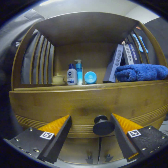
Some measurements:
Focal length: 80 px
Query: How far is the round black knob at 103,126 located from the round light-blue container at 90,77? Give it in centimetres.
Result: About 12.8 cm.
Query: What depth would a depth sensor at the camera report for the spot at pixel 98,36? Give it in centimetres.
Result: Around 42.7 cm.
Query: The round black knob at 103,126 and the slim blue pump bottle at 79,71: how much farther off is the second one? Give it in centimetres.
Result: The slim blue pump bottle at 79,71 is 34.0 cm farther back.
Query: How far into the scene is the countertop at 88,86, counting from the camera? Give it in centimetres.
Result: 14.7 cm, roughly.
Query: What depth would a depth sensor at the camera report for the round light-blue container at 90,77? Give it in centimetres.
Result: Around 18.6 cm.
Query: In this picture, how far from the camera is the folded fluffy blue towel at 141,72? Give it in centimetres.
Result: 15.1 cm from the camera.
